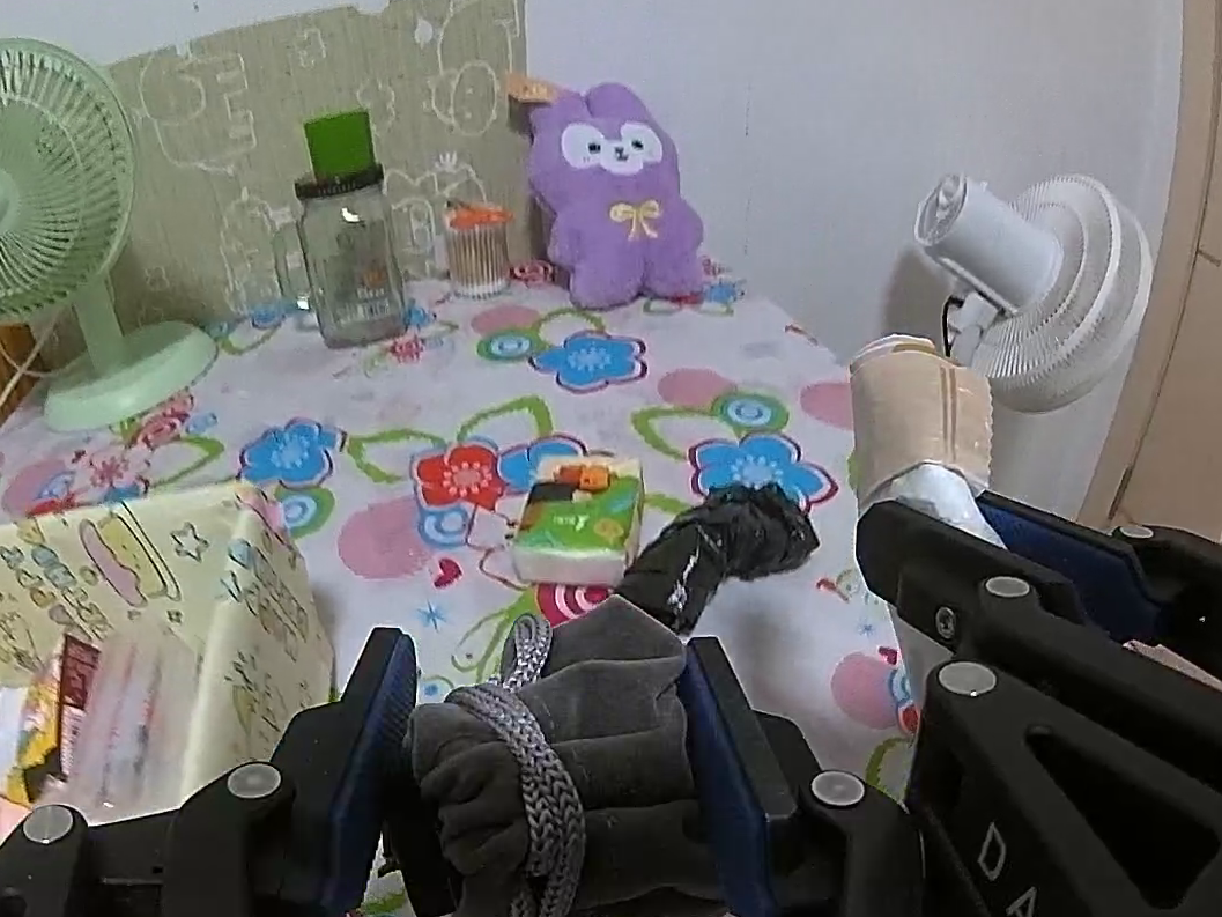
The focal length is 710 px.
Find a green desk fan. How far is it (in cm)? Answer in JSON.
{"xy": [12, 212], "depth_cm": 35.2}
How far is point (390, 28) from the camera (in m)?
0.54
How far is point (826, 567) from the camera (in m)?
0.31
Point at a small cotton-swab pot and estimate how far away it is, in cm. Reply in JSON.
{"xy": [475, 252], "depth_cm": 59.7}
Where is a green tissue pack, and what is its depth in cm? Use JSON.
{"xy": [578, 531], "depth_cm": 31.3}
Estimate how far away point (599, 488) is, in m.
0.34
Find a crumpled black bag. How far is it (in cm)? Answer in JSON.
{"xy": [723, 546], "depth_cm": 28.6}
